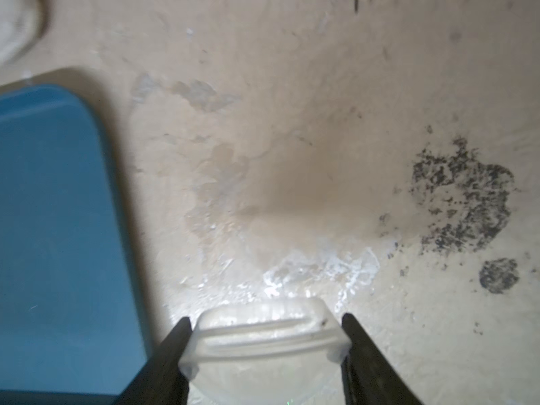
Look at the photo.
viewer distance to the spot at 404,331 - 13.8 cm
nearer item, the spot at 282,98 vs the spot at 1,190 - the spot at 282,98
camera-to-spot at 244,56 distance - 12.7 cm
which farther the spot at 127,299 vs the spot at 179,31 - the spot at 127,299
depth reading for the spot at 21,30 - 12.7 cm
